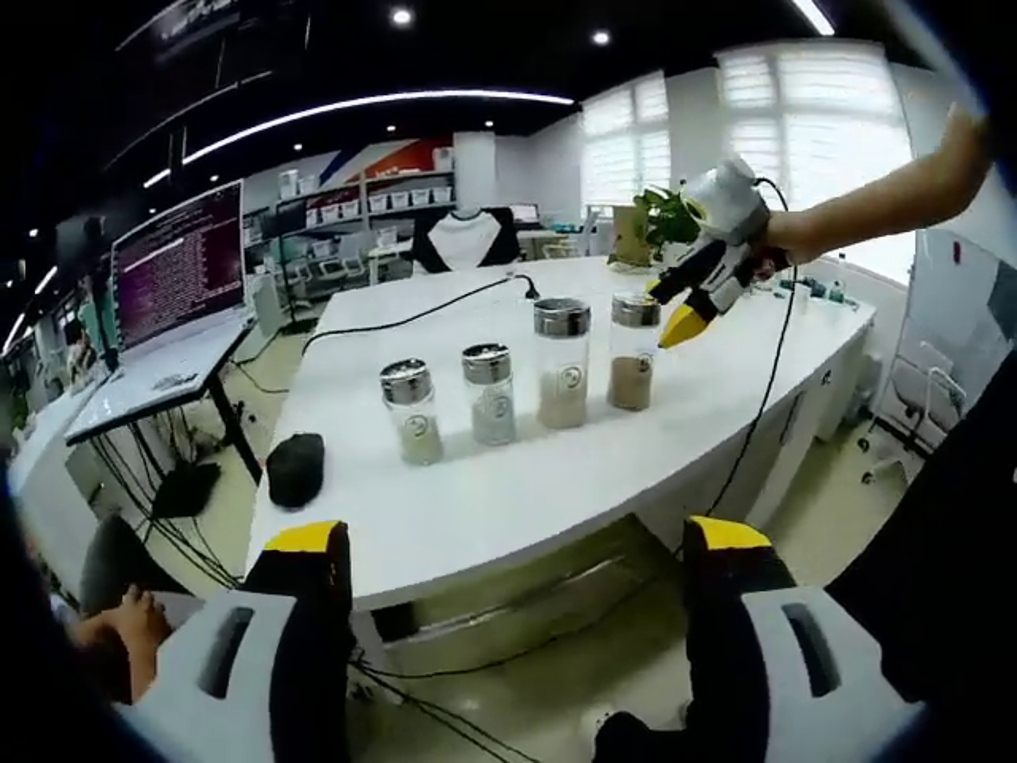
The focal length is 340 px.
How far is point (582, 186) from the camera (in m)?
3.964
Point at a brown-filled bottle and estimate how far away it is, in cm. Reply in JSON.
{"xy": [633, 352], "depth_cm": 33.9}
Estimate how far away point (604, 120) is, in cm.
312.8
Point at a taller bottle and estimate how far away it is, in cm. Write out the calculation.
Location: (561, 363)
Edges: (537, 363), (588, 363)
Size in pixels = 588 - 537 = 51 px
Real size ≈ 4.9 cm
Depth = focal length · real size / size in pixels = 340 · 4.9 / 51 = 32.7 cm
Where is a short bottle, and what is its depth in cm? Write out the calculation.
Location: (412, 410)
Edges: (392, 418), (434, 407)
Size in pixels = √((434 - 392)² + (418 - 407)²) = 43 px
Real size ≈ 3.8 cm
Depth = focal length · real size / size in pixels = 340 · 3.8 / 43 = 30.0 cm
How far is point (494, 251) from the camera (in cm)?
138.4
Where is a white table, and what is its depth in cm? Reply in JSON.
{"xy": [525, 477], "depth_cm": 28.5}
